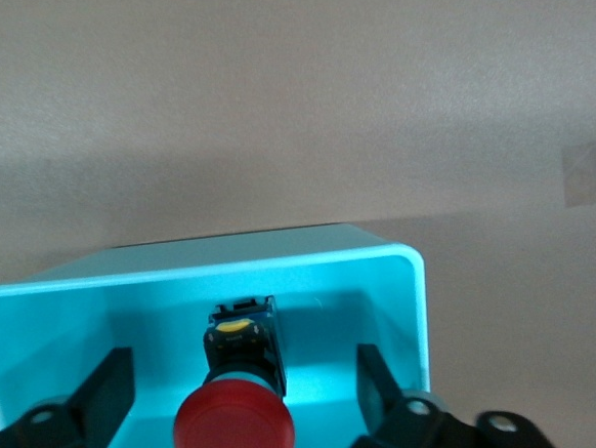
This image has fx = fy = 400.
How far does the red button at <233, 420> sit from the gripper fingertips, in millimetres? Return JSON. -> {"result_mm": 48}
